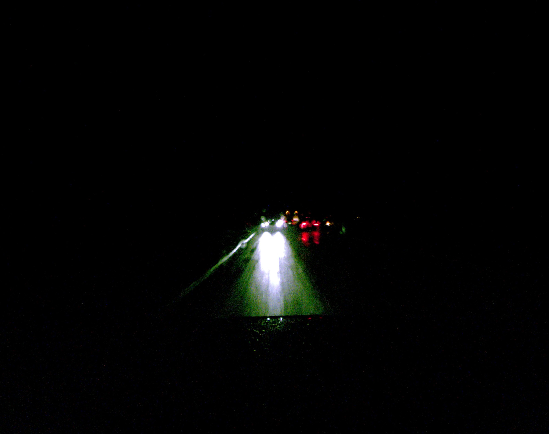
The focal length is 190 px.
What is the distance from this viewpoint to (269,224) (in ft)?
77.2

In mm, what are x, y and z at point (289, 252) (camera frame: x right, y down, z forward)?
(676, 1590, 9076)

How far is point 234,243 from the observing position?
12.0 meters

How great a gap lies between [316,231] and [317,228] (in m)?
2.29

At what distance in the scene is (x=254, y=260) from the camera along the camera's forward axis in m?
7.73

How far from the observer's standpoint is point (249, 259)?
777cm

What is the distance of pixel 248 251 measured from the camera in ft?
32.2

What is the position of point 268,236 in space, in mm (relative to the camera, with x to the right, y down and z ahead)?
(-634, 1526, 16814)

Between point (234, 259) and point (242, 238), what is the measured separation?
683cm

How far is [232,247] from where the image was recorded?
10225 mm

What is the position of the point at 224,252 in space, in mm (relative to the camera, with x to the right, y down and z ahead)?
(-2300, 1500, 8647)

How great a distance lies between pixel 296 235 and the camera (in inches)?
717

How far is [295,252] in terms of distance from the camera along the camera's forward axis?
926 cm

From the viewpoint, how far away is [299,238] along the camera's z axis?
15.2 metres
